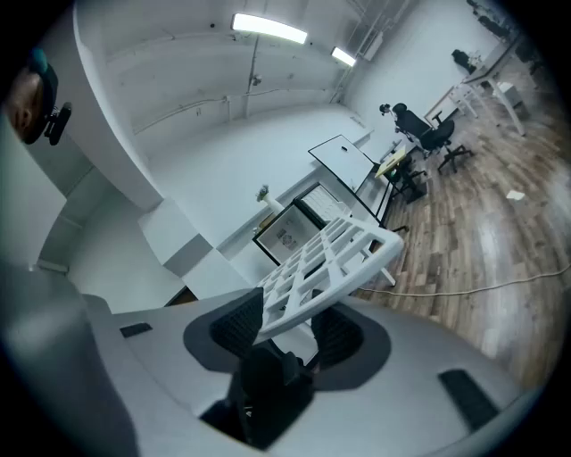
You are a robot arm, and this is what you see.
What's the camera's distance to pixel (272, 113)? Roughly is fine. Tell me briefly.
2.1 metres, roughly.
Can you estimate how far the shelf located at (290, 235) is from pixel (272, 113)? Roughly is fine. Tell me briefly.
Best guess: 2.4 metres.
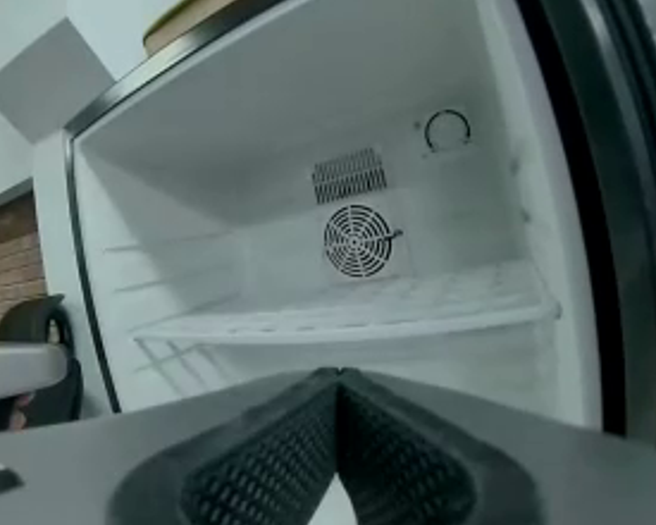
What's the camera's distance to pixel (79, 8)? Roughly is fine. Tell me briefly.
0.5 metres, roughly.
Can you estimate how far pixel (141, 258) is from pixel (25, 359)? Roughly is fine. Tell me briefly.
Best guess: 0.2 metres.
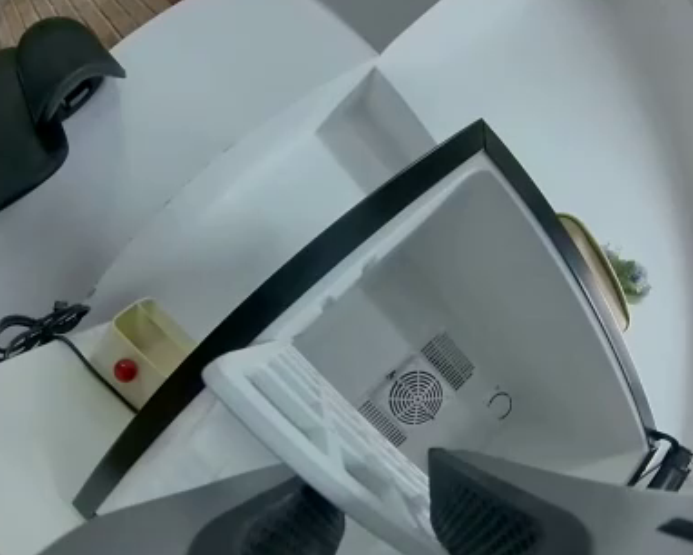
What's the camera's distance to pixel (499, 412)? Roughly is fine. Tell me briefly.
0.4 metres, roughly.
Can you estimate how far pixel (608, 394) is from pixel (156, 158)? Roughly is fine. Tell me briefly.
Best guess: 0.7 metres.
